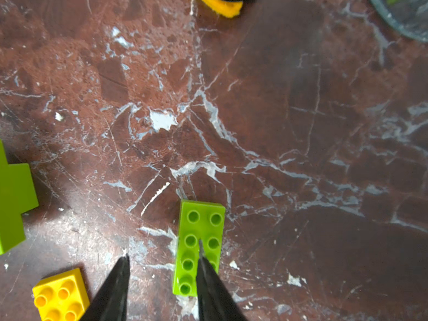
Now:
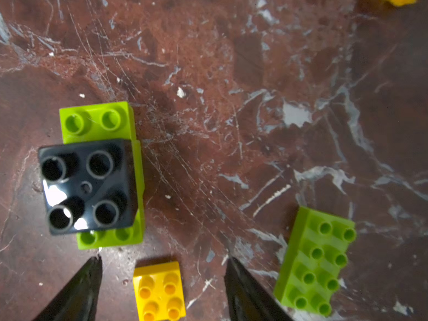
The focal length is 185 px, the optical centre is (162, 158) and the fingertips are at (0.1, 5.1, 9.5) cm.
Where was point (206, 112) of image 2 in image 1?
[83, 129]
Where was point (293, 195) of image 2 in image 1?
[173, 190]
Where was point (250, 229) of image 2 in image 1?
[140, 228]
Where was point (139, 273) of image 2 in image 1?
[40, 284]
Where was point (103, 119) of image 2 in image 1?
out of view
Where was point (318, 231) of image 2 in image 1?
[188, 221]
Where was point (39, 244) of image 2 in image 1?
out of view
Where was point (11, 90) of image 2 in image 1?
out of view
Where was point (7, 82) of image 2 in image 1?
out of view
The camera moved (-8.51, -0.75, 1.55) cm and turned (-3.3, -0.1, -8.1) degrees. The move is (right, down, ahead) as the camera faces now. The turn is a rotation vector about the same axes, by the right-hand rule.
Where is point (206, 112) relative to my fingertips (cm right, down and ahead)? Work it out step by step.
In image 1: (83, 129)
Lens distortion: small
With the camera's turn undone = (83, 129) rotated by (3.3, 0.1, 8.1) degrees = (88, 107)
Disparity in x = 88 − 206 = -118 px
Pixels from centre = 88 − 162 = -74 px
Depth = (focal length × move right − pixels from centre × move ahead) ÷ disparity = (185 × (-8.51) − (-74) × 1.55) ÷ (-118) = (-1574.35 − (-114.7)) ÷ (-118) = -1459.65 ÷ (-118) = 12.4 cm
Right of the camera ≈ 3.0 cm
Down from the camera ≈ -2.9 cm
Offset = (right, down, depth) − fingertips = (3.0, -2.9, 12.4) − (0.1, 5.1, 9.5) = (2.9, -8.0, 2.9) cm
Would the fingertips close on that exact spot? no
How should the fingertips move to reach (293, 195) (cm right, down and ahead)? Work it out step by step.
In image 1: (173, 190)
Lens distortion: small
With the camera's turn undone = (173, 190) rotated by (3.3, 0.1, 8.1) degrees = (169, 180)
Disparity in x = 169 − 293 = -124 px
Pixels from centre = 169 − 162 = 7 px
Depth = (focal length × move right − pixels from centre × move ahead) ÷ disparity = (185 × (-8.51) − 7 × 1.55) ÷ (-124) = (-1574.35 − 10.85) ÷ (-124) = -1585.2 ÷ (-124) = 12.8 cm
Right of the camera ≈ 9.2 cm
Down from the camera ≈ 2.3 cm
Offset = (right, down, depth) − fingertips = (9.2, 2.3, 12.8) − (0.1, 5.1, 9.5) = (9.1, -2.8, 3.3) cm
Would the fingertips close on that exact spot? no
